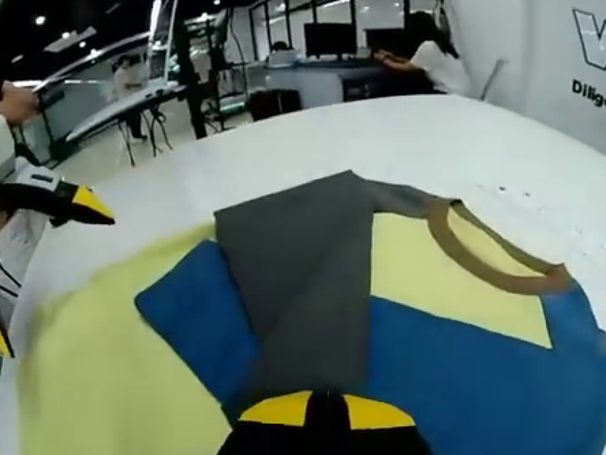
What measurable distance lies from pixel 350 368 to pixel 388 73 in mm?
2129

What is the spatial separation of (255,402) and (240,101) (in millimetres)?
4474

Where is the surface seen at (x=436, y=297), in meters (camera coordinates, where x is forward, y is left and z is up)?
(0.166, -0.085, -0.043)

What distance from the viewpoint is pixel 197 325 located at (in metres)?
0.169

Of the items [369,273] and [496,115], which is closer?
[369,273]

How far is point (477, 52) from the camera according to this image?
1619mm

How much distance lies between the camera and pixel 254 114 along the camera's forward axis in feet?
8.281

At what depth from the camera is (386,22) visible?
295.8cm

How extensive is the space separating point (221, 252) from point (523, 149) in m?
0.520

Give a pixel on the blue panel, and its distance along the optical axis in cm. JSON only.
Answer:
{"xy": [483, 399], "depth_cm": 10.5}

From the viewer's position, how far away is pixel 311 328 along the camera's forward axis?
15.7cm

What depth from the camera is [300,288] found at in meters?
0.183

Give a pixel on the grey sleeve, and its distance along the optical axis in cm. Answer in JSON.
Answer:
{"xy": [306, 276], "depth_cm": 19.1}

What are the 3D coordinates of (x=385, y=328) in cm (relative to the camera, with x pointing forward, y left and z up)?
(15.2, -4.7, -5.7)

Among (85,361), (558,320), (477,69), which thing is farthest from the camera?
(477,69)

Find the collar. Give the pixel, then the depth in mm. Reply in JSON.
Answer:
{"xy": [490, 263], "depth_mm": 183}

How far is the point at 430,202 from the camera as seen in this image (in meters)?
0.254

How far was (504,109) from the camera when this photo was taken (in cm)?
69.2

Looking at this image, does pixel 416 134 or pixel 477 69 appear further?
pixel 477 69

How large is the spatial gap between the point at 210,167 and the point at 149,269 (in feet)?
0.717
